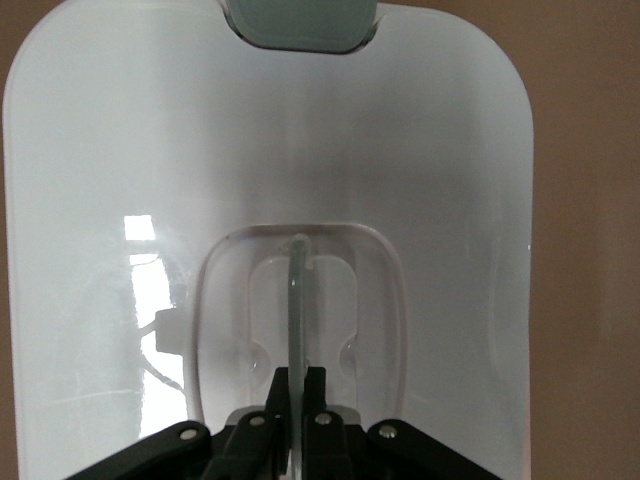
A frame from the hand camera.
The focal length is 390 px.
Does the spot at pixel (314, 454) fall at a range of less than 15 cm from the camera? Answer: yes
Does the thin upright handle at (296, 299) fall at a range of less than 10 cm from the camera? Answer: no
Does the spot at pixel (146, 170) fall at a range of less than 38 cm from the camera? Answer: yes
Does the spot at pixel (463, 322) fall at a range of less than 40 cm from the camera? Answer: yes
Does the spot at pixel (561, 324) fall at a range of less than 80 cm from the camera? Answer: yes
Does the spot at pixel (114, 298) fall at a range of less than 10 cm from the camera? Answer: no
